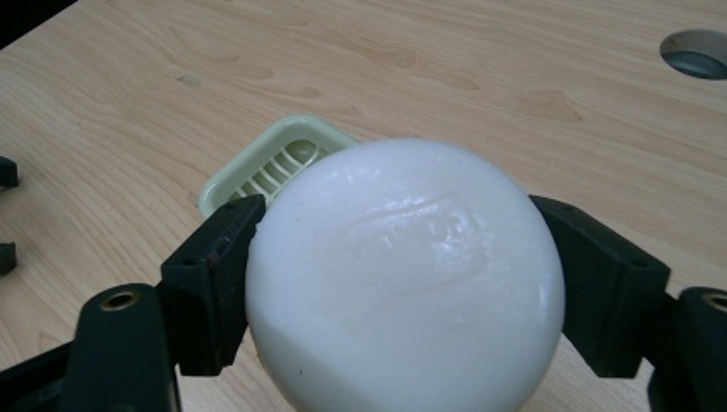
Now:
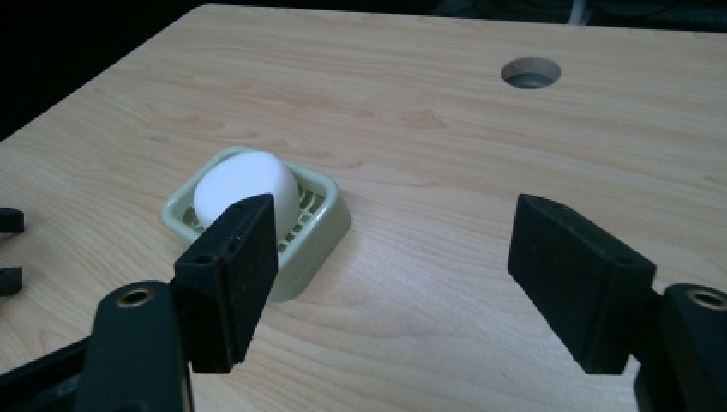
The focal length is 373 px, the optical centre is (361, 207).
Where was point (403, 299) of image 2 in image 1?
hidden
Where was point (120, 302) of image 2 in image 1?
on the gripper
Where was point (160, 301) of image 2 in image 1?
on the gripper
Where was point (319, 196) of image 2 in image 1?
hidden
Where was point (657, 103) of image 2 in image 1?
out of view
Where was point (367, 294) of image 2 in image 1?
hidden
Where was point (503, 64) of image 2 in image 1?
[662, 36]
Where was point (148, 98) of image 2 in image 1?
[173, 22]
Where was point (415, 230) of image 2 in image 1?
hidden
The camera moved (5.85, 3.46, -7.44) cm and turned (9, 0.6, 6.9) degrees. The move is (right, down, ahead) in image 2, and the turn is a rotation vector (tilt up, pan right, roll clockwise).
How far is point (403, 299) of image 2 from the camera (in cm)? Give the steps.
Match in image 1: hidden, so can't triangulate
Depth ~ 22.3 cm
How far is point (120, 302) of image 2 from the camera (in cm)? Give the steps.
Match in image 1: it moves with the camera, so can't triangulate
Depth ~ 6.5 cm
